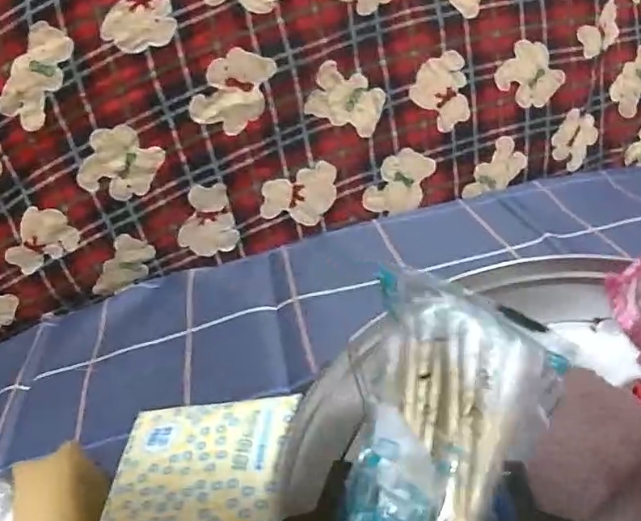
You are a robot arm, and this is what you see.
(1) Roughly how far is the spot at (222, 350) from the spot at (538, 243) in the actual scene? Use cm.
Solution: 27.2 cm
(2) Roughly how far is the spot at (528, 14) from the spot at (253, 215) in the actual scene? Use cm.
Solution: 32.6 cm
(3) Roughly how far is the spot at (505, 121) from the spot at (457, 381) in the actual scene? Use cm.
Solution: 41.9 cm
(4) 20 cm: is the spot at (562, 298) farther than that from the camera? Write 1 for yes and 0 for no.
Solution: 1
(5) Find the distance between the spot at (538, 243) and the camera. Use cm.
Solution: 39.3 cm
(6) How far from the camera would you say the spot at (528, 14) is? Use cm.
Solution: 40.9 cm
(7) Camera distance of the spot at (505, 121)? Use cm.
Solution: 46.4 cm
(8) Please tell me the depth of the spot at (222, 350) as seen from the camera. Use cm.
Solution: 35.2 cm
